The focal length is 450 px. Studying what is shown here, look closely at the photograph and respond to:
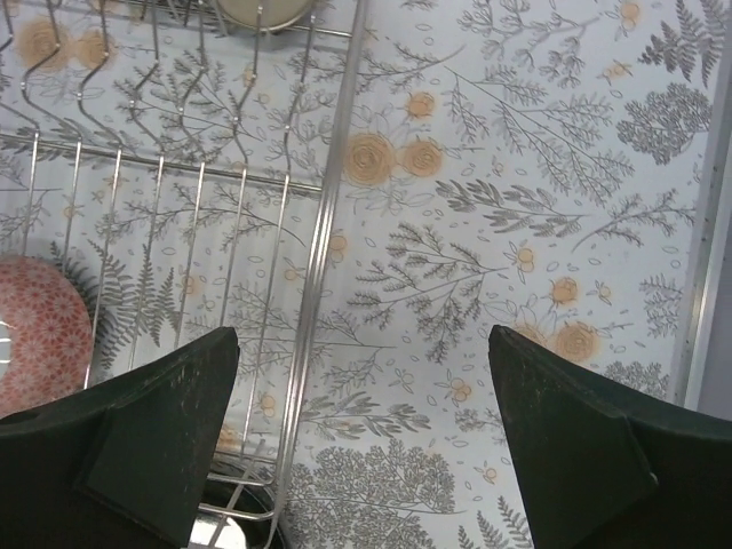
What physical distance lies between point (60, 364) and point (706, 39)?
0.504 m

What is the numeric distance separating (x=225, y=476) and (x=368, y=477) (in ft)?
0.343

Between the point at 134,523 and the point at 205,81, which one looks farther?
the point at 205,81

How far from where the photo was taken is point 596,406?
0.268 feet

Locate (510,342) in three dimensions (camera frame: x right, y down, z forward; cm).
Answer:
(4.1, 1.8, 12.8)

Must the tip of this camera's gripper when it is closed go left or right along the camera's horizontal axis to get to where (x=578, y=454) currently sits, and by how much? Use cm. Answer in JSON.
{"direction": "right", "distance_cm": 4.2}

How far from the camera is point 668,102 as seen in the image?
1.064ft

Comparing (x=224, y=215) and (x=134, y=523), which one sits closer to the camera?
(x=134, y=523)

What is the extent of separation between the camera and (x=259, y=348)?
33.7cm

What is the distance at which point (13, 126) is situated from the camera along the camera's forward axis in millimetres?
340

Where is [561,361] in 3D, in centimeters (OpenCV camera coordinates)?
(4.8, 2.0, 10.9)

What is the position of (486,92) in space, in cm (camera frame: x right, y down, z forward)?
(8.8, -13.8, 32.9)

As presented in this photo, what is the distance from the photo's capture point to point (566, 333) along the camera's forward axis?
0.330m

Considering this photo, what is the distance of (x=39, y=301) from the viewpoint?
0.285m

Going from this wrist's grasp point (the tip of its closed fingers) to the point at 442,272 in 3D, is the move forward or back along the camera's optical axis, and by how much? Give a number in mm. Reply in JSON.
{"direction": "forward", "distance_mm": 183}

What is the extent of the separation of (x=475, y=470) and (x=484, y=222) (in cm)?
18.5

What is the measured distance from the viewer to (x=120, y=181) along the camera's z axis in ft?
1.111

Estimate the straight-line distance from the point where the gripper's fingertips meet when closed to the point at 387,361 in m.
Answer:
0.191

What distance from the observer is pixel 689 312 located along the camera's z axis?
1.078 ft

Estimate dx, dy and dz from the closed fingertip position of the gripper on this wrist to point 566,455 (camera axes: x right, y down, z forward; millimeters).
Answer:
(43, 17, -58)

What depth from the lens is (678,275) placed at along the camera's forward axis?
12.85 inches

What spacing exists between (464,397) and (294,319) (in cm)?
13.9

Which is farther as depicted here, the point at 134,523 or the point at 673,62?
the point at 673,62

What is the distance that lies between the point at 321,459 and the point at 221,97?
0.282 m

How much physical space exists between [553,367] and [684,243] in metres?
0.296
